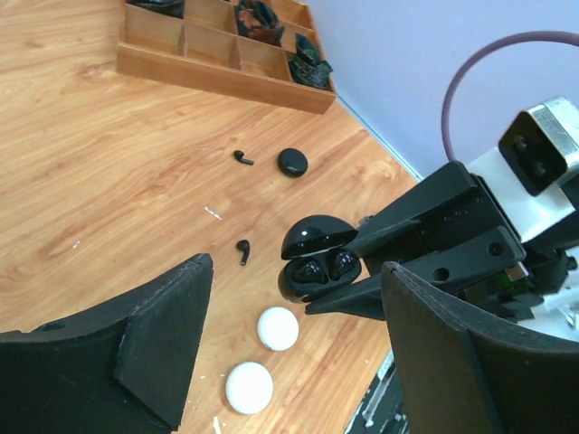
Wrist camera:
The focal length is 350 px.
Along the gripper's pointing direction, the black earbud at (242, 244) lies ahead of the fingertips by 18.0 centimetres.
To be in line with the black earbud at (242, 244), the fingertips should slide 7.0 centimetres to the left.
